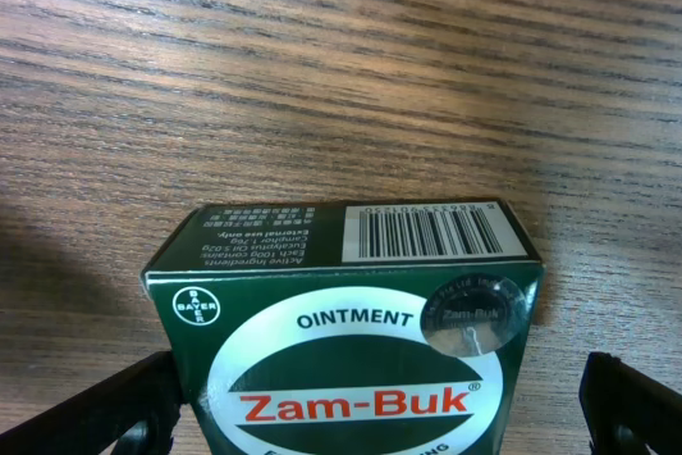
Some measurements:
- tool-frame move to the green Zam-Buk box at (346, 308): 0.5 centimetres to the left, 3.0 centimetres up, 1.5 centimetres back.
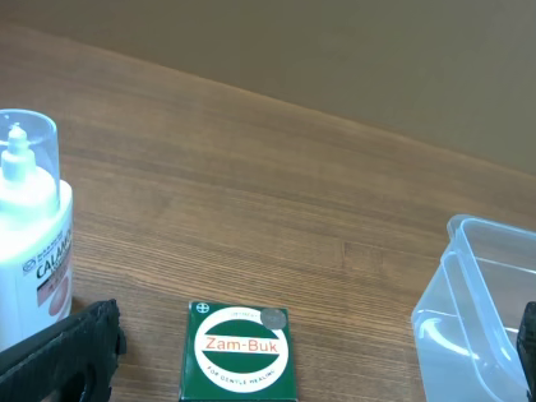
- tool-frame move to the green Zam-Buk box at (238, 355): 4.9 centimetres to the left, 12.5 centimetres down, 9.7 centimetres forward.
